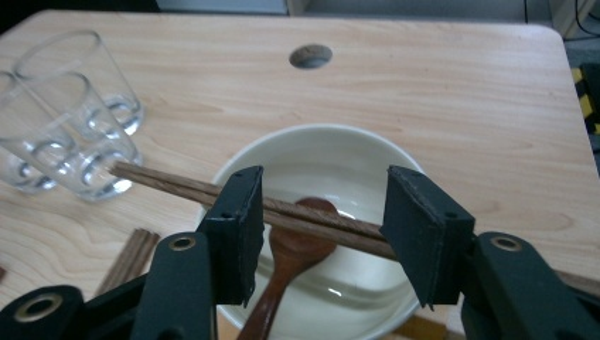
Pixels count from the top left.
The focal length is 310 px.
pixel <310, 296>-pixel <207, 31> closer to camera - Pixel <310, 296>
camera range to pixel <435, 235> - 0.07 m
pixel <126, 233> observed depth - 0.24 m
